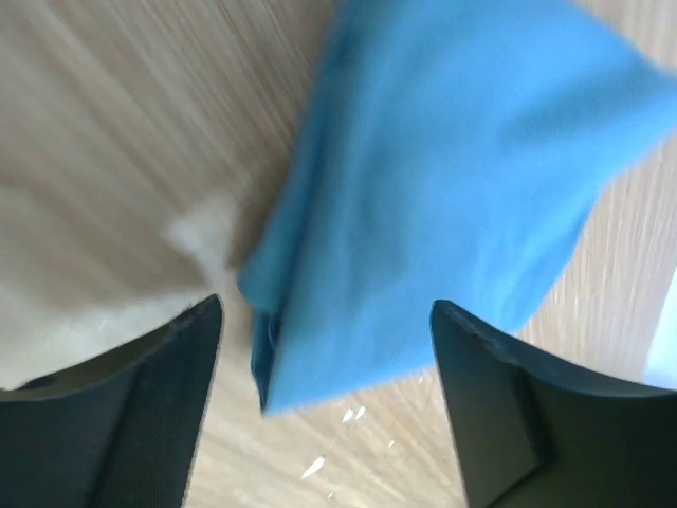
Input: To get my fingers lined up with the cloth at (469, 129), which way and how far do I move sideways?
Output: Right: 5.6 centimeters
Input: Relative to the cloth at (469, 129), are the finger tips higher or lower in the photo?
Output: Lower
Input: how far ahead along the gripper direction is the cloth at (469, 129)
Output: Roughly 6.2 centimeters
